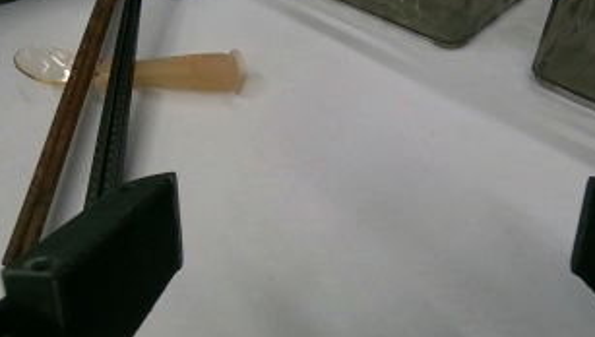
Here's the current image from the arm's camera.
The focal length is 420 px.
what is distance between the spot at (582, 326) and the spot at (415, 159)
Give it in millimetres. Digits only. -> 81
Which sits closer to the camera, the spot at (415, 159) or the spot at (396, 270), in this frame? -> spot at (396, 270)
The spot at (528, 217) or the spot at (88, 88), farther from camera? -> spot at (88, 88)
The spot at (156, 289) vs the spot at (20, 91): is the first one farther from the camera? -> No
What's the distance to the spot at (582, 326) from the camera position? Give it in millimetres. Digits only. -> 120
How far do you reckon the spot at (528, 217) is from the spot at (396, 270)? Give it in millimetres. Digits only. -> 52
